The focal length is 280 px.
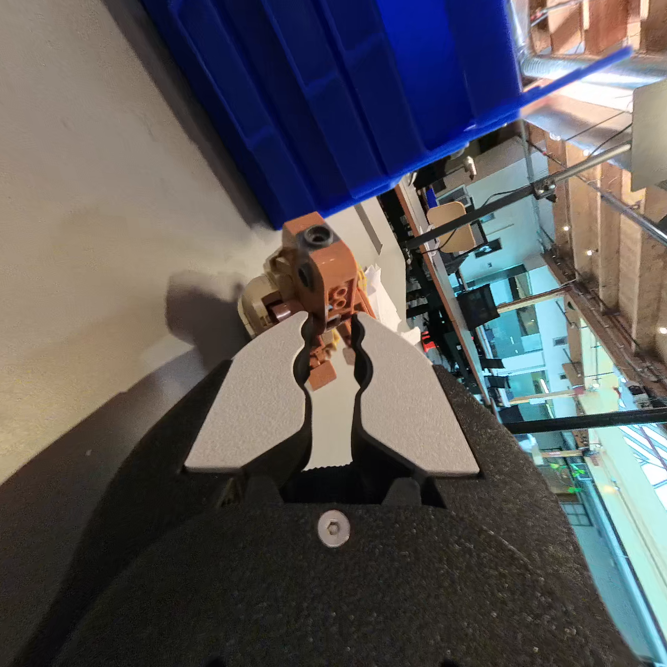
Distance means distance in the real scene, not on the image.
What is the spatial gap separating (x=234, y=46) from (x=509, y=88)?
0.156m

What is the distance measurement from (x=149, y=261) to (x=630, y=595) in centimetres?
723.2

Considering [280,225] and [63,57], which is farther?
[280,225]

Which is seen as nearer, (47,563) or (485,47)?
(47,563)

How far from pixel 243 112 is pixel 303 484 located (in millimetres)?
246

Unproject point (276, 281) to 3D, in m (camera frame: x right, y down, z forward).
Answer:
(-0.029, -0.027, 0.144)

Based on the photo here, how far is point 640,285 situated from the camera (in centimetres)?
441.1

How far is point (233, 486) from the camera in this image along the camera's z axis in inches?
2.43

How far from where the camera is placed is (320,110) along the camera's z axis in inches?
6.60

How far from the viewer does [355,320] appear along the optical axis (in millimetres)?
120

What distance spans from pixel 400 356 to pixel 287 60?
0.185 metres

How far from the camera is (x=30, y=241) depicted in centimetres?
10.2

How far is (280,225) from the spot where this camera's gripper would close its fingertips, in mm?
127

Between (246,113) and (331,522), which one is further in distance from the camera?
(246,113)

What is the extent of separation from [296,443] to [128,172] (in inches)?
6.35

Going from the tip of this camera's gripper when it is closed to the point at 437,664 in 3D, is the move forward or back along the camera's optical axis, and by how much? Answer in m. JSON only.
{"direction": "back", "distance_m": 0.107}

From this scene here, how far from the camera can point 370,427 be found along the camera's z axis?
73 mm

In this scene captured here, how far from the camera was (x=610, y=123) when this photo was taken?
3.186m

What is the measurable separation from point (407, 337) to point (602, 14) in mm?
5926

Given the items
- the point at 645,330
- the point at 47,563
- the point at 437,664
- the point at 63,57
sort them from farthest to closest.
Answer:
1. the point at 645,330
2. the point at 63,57
3. the point at 47,563
4. the point at 437,664

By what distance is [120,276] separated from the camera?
12.5 centimetres

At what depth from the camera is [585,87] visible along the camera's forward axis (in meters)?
3.483

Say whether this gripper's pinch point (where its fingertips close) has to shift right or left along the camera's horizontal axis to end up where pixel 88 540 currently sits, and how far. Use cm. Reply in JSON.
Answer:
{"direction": "left", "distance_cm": 4.4}

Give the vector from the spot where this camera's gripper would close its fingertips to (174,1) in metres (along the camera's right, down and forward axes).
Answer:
(-0.089, -0.179, 0.014)

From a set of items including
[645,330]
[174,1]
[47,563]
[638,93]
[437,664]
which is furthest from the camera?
[645,330]

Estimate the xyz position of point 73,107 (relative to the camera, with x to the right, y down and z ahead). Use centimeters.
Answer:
(-11.8, -10.3, 12.8)

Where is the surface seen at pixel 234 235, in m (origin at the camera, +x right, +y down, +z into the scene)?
(-0.069, -0.069, 0.196)
